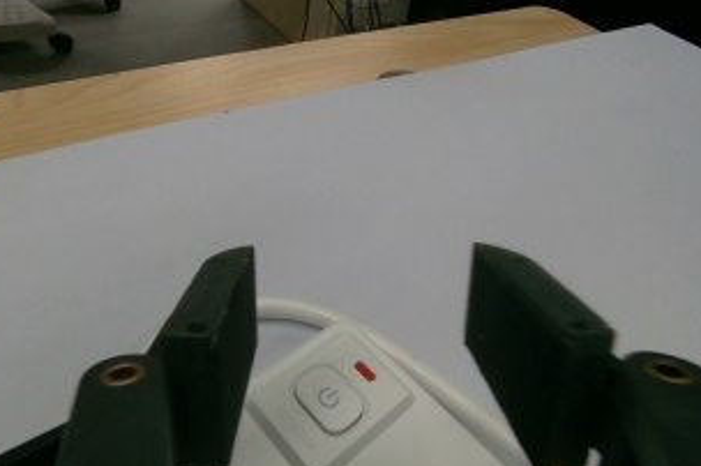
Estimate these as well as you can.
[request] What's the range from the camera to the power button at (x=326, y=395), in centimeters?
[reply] The distance between the lens and the power button at (x=326, y=395) is 13.4 cm.
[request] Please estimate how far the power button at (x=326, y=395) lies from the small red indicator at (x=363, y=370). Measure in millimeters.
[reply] In the real scene, the power button at (x=326, y=395) and the small red indicator at (x=363, y=370) are separated by 14 mm, point to point.
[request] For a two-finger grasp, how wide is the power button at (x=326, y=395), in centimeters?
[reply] The true width of the power button at (x=326, y=395) is 1.8 cm.
